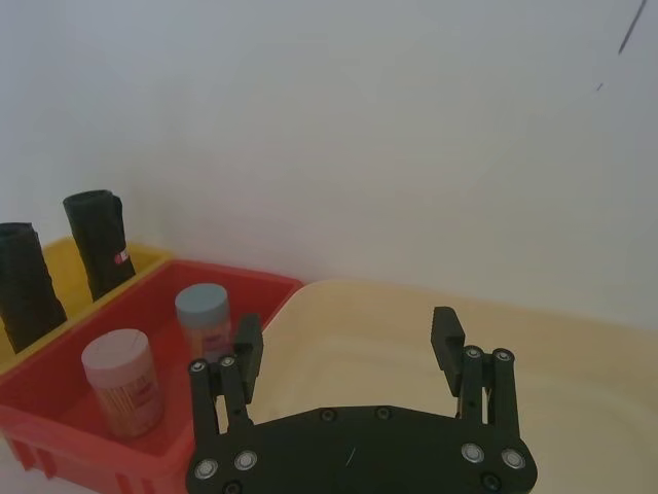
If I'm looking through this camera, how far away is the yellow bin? ~20.1 inches.
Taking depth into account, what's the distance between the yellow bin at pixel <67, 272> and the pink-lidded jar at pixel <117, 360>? ~10.5 inches.
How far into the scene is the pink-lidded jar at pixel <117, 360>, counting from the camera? ~12.3 inches.
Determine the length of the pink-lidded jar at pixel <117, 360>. ~3.6 inches.
